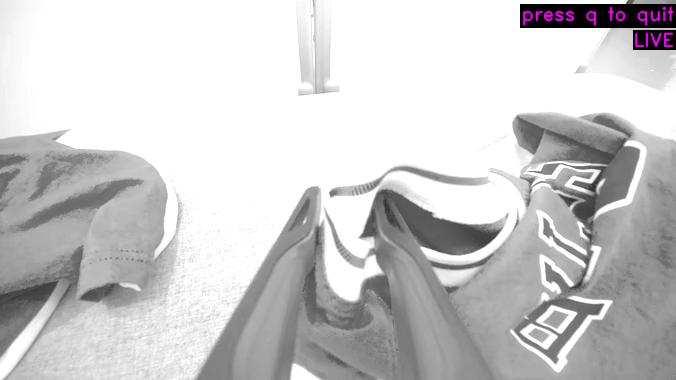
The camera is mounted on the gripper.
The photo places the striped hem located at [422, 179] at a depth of 3.9 in.
